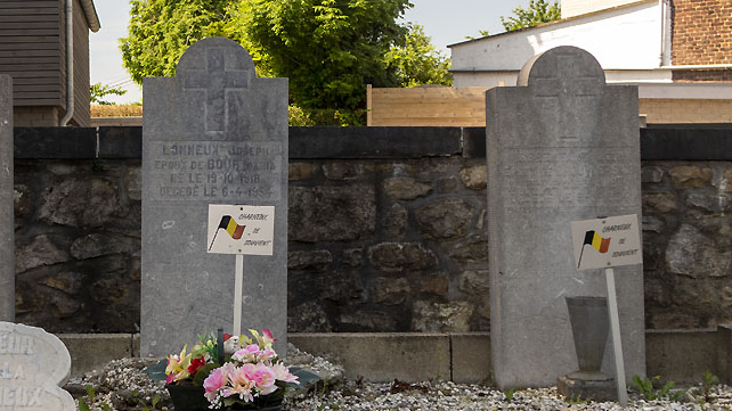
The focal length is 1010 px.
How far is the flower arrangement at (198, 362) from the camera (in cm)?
500.0
